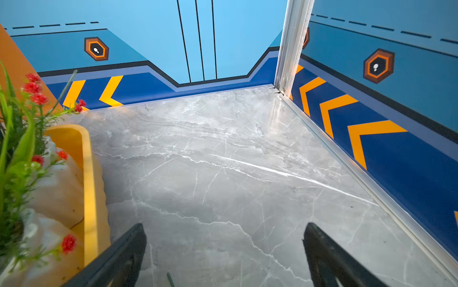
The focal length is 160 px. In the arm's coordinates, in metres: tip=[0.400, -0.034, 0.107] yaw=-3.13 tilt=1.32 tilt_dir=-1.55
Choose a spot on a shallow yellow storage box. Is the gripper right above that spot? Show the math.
Shallow yellow storage box: at (70, 138)
Going straight down, the gripper lands at: (227, 275)
Gap right in the image: about -0.209 m
Gap up in the image: about 0.123 m
Image right, in the arm's axes = (cos(yaw), sin(yaw)) = (cos(-3.13), sin(-3.13)) = (-1.000, -0.012)
Image up, in the arm's axes = (-sin(yaw), cos(yaw)) = (0.012, -1.000)
Move = gap right * image right + gap up * image up = -0.209 * (-1.000, -0.012) + 0.123 * (0.012, -1.000) = (0.210, -0.120) m
New position = tip + move = (0.400, -0.034) + (0.210, -0.120) = (0.610, -0.154) m
Length of the move = sqrt(0.210^2 + (-0.120)^2) = 0.242 m
Lined up (within 0.02 m)? 0.242 >= 0.02, so no
